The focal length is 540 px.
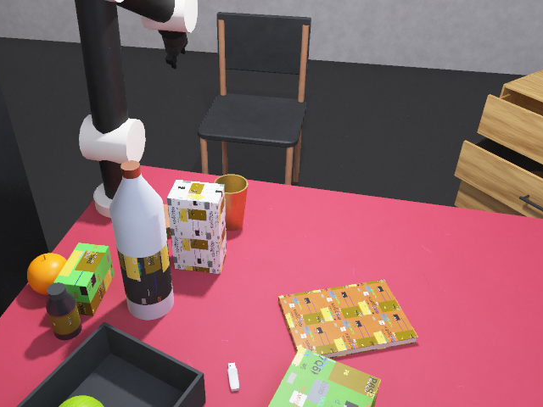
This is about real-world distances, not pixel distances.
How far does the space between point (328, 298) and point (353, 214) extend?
297 mm

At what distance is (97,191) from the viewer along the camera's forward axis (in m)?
1.251

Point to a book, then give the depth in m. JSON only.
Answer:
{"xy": [346, 320], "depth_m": 0.986}

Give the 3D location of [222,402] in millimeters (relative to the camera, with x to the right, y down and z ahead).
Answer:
(-78, 318, 857)

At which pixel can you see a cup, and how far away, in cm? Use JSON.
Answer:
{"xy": [234, 199], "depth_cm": 114.1}

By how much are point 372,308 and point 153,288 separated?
0.403m

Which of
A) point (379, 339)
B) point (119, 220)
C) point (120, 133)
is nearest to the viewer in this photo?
point (119, 220)

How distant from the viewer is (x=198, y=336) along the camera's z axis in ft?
3.155

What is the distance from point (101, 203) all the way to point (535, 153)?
1.404m

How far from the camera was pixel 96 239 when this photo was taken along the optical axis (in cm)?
116.5

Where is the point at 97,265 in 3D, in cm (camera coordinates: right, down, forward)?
(-32.4, 11.6, 98.6)

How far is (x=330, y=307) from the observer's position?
1.009 meters

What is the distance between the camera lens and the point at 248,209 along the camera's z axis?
1270mm

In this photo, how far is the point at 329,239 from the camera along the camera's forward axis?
1.189 metres

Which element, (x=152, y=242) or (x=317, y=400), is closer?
(x=317, y=400)

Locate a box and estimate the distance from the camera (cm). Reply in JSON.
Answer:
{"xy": [198, 225], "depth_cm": 102.2}

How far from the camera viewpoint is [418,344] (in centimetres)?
96.6

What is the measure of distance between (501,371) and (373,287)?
0.844 feet

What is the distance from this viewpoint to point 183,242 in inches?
41.46

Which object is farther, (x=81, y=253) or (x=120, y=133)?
(x=120, y=133)

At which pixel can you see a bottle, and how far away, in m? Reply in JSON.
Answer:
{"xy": [63, 312], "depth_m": 0.903}
